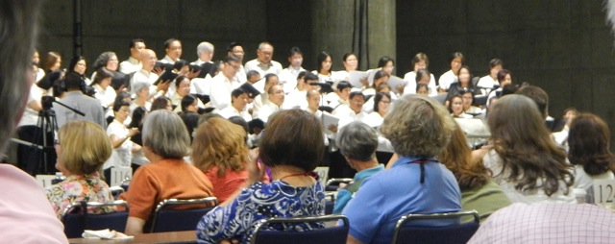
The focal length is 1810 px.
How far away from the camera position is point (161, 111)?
26.0ft

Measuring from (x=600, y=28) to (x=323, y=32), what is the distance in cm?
424

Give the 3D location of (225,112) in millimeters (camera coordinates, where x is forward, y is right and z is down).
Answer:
(18207, -826, -92)

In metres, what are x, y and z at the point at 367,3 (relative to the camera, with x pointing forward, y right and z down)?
(25.24, 0.84, -1.65)

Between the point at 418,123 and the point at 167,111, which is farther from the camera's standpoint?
the point at 167,111

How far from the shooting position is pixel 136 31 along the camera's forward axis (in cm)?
2767

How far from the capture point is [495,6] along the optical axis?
2844 cm

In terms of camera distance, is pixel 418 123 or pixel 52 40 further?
pixel 52 40

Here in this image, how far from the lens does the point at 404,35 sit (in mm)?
29921

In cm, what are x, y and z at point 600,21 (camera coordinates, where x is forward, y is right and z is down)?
(2662, 430, -148)

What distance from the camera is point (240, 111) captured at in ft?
60.1

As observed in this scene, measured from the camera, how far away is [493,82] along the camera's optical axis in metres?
22.7

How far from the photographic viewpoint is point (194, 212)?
728 centimetres

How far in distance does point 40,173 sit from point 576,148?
780 centimetres

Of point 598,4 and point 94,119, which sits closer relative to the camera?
point 94,119

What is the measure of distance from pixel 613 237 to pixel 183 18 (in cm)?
2705

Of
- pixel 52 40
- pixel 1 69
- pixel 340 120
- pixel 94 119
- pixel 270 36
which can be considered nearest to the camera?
pixel 1 69

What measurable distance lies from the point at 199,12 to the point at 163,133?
21235 millimetres

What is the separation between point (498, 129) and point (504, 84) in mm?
14352

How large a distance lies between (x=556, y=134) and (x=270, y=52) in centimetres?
446

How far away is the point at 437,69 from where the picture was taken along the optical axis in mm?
29179

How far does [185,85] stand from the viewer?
18.0 m

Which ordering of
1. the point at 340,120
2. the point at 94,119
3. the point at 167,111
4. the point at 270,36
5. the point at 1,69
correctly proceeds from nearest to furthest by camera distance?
the point at 1,69 < the point at 167,111 < the point at 94,119 < the point at 340,120 < the point at 270,36
